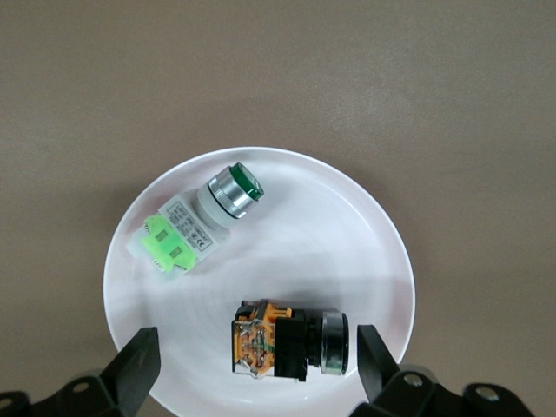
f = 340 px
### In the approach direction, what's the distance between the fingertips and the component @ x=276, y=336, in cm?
The forward offset of the component @ x=276, y=336 from the gripper's fingertips along the tool axis is 2.6 cm.

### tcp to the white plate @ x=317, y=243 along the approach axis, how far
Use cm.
Moving straight along its axis, the tool tip reaches the level of the white plate @ x=317, y=243 after 4.6 cm.

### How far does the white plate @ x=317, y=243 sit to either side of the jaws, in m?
The lateral shift required before the jaws line up with the white plate @ x=317, y=243 is 0.034 m right.

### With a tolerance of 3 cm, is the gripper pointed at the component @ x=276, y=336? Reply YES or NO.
YES

